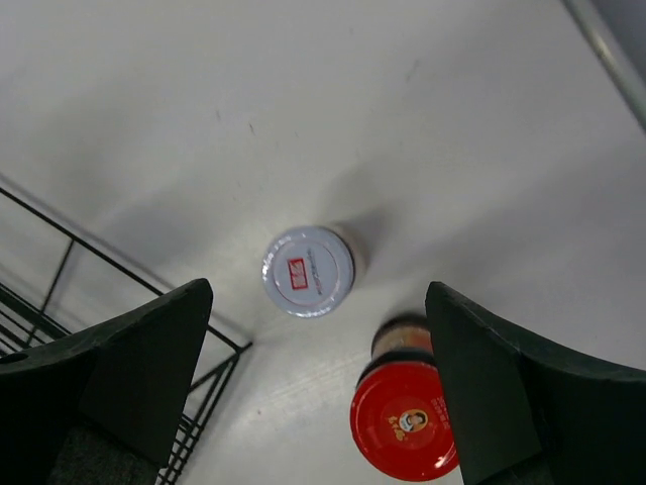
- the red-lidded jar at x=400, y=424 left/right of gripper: right
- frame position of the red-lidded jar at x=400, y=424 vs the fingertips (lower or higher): lower
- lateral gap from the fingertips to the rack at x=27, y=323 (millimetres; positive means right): -325
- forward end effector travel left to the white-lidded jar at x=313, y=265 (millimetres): 74
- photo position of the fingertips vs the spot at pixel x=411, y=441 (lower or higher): higher
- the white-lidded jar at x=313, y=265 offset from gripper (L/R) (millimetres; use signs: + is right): -7
